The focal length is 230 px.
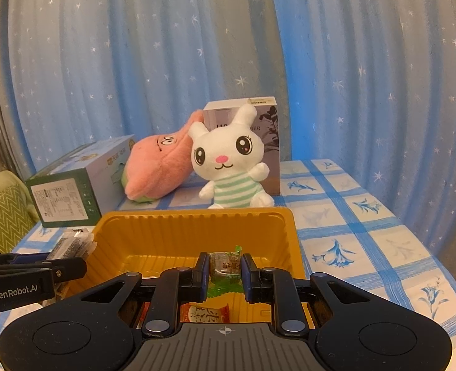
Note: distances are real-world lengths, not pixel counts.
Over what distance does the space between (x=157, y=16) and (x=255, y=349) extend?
2.587 feet

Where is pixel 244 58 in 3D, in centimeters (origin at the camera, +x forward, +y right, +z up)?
(52.1, 4.2, 32.1)

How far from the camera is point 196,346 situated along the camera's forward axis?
0.046m

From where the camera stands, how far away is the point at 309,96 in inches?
23.46

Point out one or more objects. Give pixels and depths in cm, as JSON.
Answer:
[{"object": "green-wrapped candy", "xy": [225, 263], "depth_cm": 13.5}, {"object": "red snack packet", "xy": [205, 313], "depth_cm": 20.9}]

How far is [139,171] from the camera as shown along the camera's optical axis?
43.8 cm

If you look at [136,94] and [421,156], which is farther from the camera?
[136,94]

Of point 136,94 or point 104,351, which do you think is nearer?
point 104,351

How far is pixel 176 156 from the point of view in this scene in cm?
46.3

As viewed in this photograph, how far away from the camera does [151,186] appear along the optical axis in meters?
0.434

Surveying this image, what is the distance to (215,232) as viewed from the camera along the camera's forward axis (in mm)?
305

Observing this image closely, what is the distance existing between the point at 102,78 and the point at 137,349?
0.842 m

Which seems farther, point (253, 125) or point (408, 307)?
point (253, 125)

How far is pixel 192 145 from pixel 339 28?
0.508m

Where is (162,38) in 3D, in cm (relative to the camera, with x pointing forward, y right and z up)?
(58.4, -19.8, 45.5)

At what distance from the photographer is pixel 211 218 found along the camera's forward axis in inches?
11.83

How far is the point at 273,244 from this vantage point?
0.290 metres

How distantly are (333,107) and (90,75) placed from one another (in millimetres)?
802
